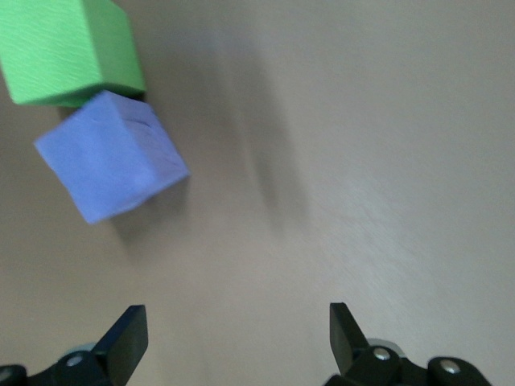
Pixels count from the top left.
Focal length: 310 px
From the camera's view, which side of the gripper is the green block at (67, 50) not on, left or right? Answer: right
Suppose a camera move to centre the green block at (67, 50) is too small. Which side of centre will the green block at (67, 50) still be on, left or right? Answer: left
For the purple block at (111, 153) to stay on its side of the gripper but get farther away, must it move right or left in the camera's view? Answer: left
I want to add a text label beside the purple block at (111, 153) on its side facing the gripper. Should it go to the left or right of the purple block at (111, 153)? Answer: right
